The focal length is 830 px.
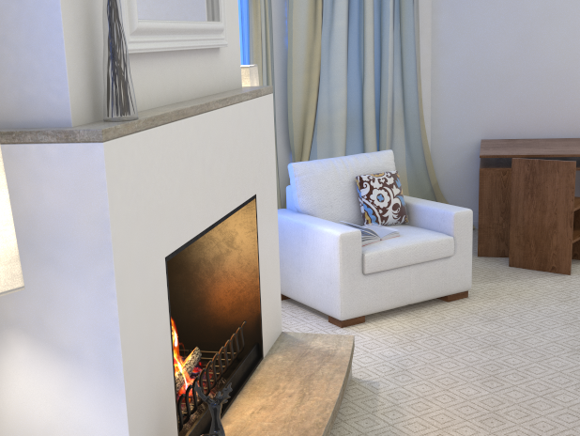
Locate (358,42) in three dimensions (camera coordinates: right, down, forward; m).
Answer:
(0.42, -1.06, 5.14)

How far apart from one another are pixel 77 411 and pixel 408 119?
3.87 meters

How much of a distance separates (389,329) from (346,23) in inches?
81.4

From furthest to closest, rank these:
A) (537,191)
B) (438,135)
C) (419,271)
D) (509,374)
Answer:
(438,135)
(537,191)
(419,271)
(509,374)

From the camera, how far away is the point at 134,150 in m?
1.88

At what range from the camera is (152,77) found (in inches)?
88.0

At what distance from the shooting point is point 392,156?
4.44m

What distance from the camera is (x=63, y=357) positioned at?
1.85 metres

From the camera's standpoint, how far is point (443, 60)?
5527 mm

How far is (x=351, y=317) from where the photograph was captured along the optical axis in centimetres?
383

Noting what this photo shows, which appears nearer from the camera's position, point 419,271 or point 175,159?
point 175,159

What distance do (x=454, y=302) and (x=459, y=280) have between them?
0.11 meters

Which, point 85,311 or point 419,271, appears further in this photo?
point 419,271

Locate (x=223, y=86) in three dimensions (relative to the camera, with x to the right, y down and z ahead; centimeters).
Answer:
(-23, -45, 285)

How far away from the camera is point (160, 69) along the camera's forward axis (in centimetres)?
229

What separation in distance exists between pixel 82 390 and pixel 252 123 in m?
1.26

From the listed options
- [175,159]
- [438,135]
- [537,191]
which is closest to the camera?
[175,159]

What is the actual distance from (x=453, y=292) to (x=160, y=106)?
229cm

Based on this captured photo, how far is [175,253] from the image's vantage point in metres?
2.14

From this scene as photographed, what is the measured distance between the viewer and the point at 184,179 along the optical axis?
2197 mm

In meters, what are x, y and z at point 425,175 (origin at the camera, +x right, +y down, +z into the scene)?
(0.88, -0.28, 5.51)

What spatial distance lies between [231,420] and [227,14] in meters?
1.37

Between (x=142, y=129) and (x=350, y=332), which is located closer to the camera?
(x=142, y=129)
